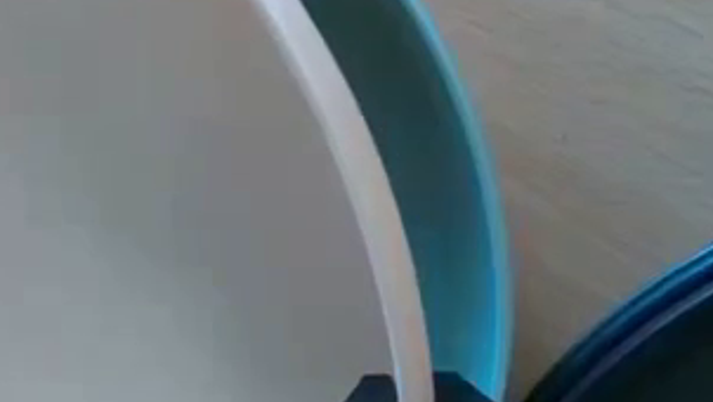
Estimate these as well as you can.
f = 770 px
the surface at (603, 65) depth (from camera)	16 centimeters
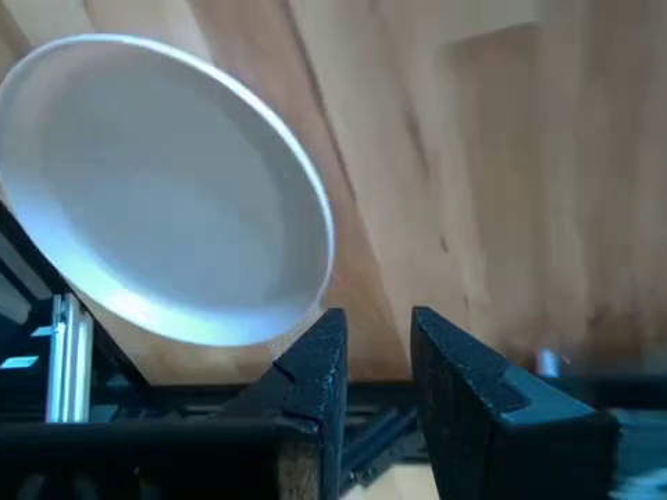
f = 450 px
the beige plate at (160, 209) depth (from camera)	26 centimeters
